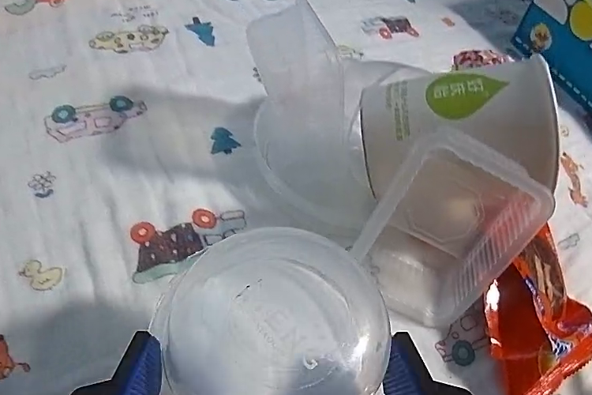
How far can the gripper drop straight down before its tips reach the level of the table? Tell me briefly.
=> The tips are 5.8 cm up.
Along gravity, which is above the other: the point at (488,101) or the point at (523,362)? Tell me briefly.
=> The point at (488,101) is higher.
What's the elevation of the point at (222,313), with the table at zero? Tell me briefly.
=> Its height is 6.2 cm.
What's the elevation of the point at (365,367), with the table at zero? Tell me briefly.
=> Its height is 6.3 cm.
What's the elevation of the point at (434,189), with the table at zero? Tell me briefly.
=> Its height is 5.6 cm.
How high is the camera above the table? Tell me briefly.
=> It's 18.2 cm up.
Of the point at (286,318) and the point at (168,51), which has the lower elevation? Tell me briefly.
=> The point at (168,51) is lower.
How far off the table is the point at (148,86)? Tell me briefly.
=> Its height is 0.0 cm.
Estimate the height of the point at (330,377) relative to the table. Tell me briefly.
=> It's 6.3 cm up.
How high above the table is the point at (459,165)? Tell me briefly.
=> It's 6.8 cm up.
